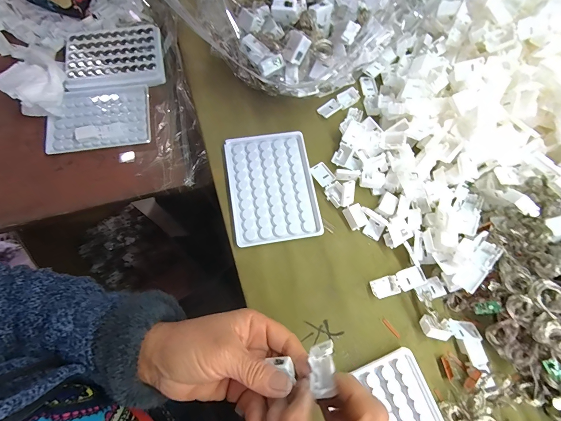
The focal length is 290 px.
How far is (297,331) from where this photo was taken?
29.2 centimetres

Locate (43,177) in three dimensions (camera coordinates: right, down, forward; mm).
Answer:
(-296, -41, 365)

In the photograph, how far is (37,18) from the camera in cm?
42.5

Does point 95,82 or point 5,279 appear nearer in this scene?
point 5,279

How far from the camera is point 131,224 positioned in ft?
3.194

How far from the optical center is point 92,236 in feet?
3.087

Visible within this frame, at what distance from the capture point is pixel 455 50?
1.153ft

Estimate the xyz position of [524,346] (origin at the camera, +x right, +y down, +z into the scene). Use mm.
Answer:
(224, 125, 268)

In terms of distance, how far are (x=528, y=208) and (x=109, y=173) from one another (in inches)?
18.43

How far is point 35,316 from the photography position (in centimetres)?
26.6

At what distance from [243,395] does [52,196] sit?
12.63 inches

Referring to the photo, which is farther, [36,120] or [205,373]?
[36,120]

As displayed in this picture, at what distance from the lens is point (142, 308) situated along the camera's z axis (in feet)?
0.807

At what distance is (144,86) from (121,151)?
96 millimetres

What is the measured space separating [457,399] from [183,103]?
1.501 ft

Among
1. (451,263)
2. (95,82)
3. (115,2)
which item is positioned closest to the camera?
(451,263)

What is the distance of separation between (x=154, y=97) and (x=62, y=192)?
0.553 ft

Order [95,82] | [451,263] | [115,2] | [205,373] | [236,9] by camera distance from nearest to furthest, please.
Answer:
[205,373] → [451,263] → [236,9] → [95,82] → [115,2]

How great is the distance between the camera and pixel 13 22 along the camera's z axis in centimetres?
41.9

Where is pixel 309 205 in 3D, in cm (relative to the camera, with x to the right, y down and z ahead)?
(3.2, -0.6, 32.6)

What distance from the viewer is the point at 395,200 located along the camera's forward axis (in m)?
0.326

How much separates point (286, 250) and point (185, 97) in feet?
0.833

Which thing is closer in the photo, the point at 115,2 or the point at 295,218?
the point at 295,218
